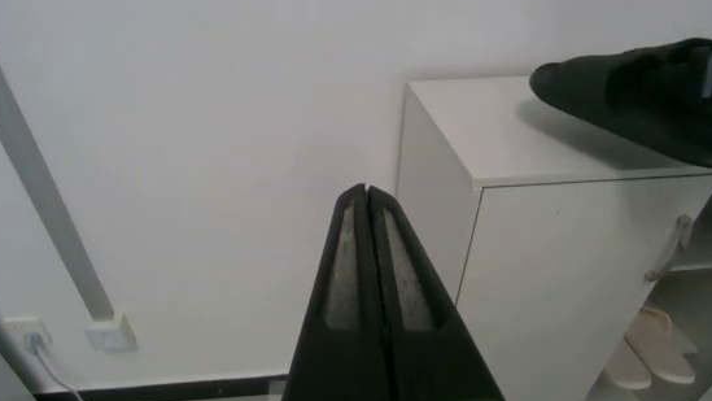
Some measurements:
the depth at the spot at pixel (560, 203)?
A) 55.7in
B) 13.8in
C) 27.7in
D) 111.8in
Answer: B
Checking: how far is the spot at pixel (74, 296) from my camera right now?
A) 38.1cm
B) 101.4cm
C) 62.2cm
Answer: C
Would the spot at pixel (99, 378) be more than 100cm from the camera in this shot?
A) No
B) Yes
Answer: A
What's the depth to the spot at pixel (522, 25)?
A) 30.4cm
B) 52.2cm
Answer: B
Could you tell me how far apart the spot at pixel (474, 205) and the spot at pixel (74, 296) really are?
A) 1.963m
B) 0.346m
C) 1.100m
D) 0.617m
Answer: D
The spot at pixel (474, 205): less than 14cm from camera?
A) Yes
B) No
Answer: B
